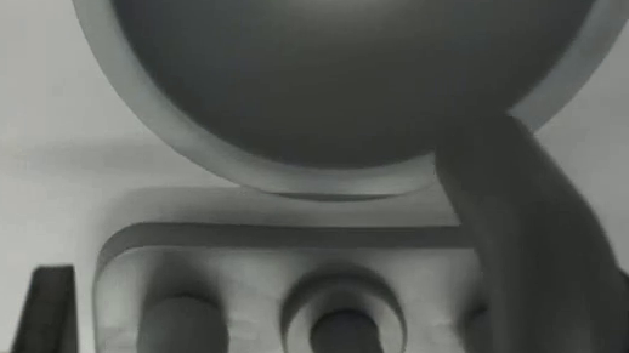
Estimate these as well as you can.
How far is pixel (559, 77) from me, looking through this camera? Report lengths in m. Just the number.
0.268
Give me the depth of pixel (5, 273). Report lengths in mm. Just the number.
287
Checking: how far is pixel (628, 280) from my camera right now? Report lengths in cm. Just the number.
15.5
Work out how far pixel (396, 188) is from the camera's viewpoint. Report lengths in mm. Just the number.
274
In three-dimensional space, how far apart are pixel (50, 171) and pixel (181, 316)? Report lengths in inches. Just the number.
2.5
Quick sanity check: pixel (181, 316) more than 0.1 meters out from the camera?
yes
